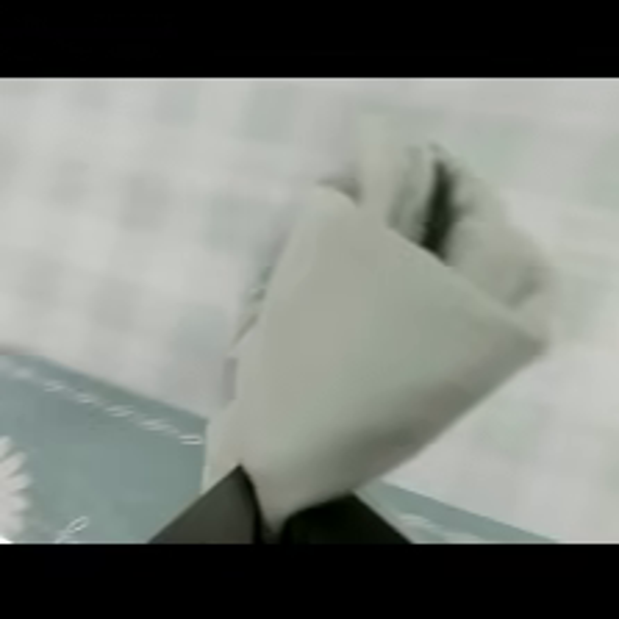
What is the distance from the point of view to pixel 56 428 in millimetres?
516

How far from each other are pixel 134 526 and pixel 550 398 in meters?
0.32

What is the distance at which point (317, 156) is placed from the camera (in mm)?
452

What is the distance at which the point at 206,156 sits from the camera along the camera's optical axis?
19.01 inches

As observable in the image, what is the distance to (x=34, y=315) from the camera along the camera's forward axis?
53.5cm

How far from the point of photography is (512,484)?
1.333ft

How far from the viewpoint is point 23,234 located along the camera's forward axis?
0.54 metres

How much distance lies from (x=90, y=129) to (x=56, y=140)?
0.115ft

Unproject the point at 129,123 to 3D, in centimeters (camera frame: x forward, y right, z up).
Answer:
(50.6, -14.3, 14.8)

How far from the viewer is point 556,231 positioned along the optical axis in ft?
1.30

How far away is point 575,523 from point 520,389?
0.284ft

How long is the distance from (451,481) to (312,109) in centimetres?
27.0

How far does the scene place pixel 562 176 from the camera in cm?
39.6

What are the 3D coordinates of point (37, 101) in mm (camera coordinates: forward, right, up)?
(538, -230, 176)

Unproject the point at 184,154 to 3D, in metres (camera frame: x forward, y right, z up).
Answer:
(0.489, -0.096, 0.119)

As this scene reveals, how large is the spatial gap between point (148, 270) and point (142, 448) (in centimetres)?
14.1

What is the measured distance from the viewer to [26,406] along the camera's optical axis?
1.733 feet
